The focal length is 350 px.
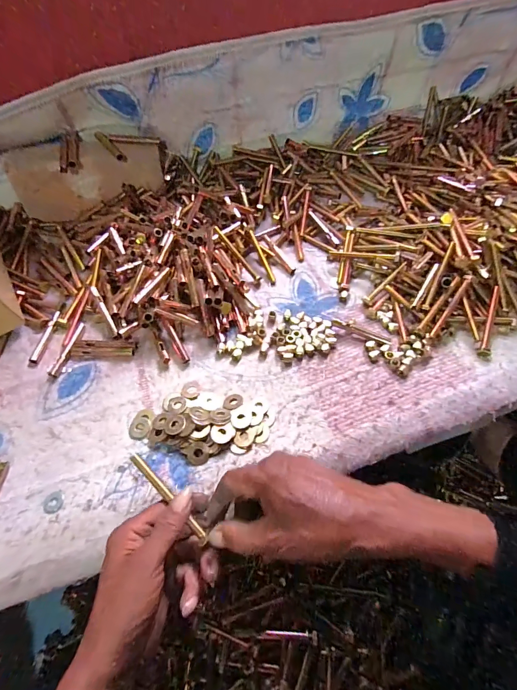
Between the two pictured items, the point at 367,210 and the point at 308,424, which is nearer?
the point at 308,424

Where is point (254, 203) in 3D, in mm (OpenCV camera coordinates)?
(-7, -259, 635)

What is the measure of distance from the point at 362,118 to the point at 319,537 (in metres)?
0.803

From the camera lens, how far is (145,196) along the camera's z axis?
1.999ft

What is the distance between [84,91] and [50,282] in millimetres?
291

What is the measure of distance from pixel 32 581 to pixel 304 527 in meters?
0.288

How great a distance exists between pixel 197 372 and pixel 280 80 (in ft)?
1.815

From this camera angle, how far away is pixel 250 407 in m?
0.424

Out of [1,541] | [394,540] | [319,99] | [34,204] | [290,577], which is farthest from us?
[319,99]

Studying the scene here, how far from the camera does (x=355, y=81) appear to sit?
66.9cm

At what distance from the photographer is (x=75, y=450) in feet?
1.319

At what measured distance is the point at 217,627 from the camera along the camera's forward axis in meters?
0.499

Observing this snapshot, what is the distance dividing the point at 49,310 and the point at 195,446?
320mm

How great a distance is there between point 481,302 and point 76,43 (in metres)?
0.837

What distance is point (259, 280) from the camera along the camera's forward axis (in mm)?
544

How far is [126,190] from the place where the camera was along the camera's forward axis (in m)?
0.583

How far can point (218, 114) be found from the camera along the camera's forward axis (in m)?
0.640

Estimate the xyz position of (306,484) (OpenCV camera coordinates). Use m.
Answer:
(0.035, 0.102, 0.254)

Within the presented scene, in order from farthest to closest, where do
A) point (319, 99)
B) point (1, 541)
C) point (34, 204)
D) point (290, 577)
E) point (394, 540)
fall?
point (319, 99)
point (34, 204)
point (290, 577)
point (1, 541)
point (394, 540)

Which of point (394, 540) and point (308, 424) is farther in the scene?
point (308, 424)

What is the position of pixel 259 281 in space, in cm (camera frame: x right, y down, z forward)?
(0.1, -10.0, 54.5)

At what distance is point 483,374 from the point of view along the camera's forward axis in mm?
439

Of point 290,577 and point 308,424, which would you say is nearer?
point 308,424
